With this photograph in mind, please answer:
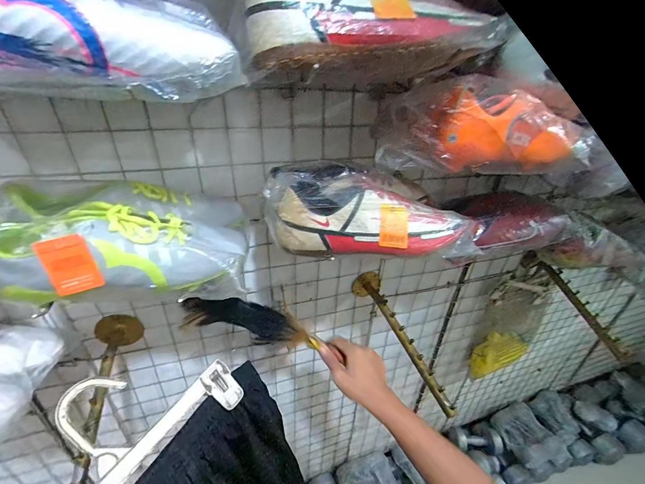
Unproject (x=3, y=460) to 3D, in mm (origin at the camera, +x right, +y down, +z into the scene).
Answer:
(-650, 445, 596)

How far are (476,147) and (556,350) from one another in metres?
1.215

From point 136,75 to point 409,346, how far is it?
0.548 meters

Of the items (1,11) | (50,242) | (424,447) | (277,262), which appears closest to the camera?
(1,11)

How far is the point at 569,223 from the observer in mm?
495

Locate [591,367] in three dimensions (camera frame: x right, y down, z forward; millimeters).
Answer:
(1214, 566, 1320)

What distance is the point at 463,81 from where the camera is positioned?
34.3 cm

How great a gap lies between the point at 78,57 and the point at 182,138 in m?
0.206

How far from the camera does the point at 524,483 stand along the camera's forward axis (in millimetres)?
1126

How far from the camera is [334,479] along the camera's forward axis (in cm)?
103.3

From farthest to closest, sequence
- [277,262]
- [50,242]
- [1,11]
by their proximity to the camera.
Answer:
[277,262] > [50,242] > [1,11]

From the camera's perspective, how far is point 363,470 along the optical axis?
3.416 ft

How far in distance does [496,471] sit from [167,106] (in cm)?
158.2

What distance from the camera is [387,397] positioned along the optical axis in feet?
1.391

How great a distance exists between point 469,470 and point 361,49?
0.500m

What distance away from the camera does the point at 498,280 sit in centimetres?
80.2

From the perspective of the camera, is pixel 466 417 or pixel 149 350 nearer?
pixel 149 350

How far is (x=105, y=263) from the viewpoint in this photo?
0.958 ft

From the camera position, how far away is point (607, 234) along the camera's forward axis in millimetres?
535

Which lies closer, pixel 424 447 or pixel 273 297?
pixel 424 447

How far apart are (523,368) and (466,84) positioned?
4.115 ft

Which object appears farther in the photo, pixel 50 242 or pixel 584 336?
pixel 584 336

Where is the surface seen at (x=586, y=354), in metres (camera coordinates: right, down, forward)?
(1.140, 0.488, 1.265)
